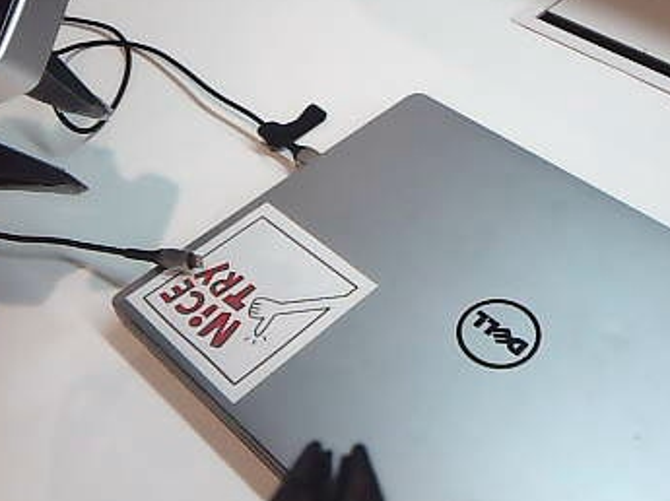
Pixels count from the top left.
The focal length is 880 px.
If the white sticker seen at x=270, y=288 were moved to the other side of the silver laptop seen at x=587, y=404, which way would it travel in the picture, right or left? Right
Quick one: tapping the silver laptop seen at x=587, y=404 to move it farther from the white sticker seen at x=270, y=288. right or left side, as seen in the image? Left
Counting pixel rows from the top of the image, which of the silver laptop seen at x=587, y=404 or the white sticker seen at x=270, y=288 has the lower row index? The white sticker
